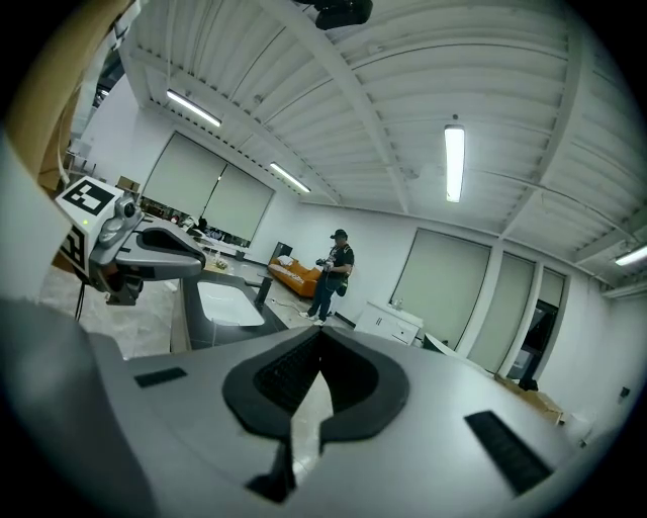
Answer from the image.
What depth would a depth sensor at the camera report for the spot at (278, 324)?
(A) 2.5 ft
(B) 3.7 ft
=> A
Need depth of the spot at (209, 144) from the camera.
(A) 16.1 ft
(B) 6.6 ft
(C) 10.3 ft
(D) 25.1 ft
=> C
Taking depth into account, what's the distance between the spot at (278, 324) and the spot at (209, 144)?
(A) 16.8 ft
(B) 8.3 ft
=> A
Where along the depth axis is the spot at (194, 255), counting from the camera?
(A) 0.6 ft
(B) 3.3 ft
(C) 1.8 ft
(D) 1.0 ft
=> A
How far does the camera sit from the spot at (302, 281)?
(A) 25.3 ft
(B) 9.0 ft
(C) 12.7 ft
(D) 17.9 ft
=> C
Who's closer to the camera, the spot at (457, 235) or the spot at (438, 147)?
(A) the spot at (438, 147)
(B) the spot at (457, 235)
=> A
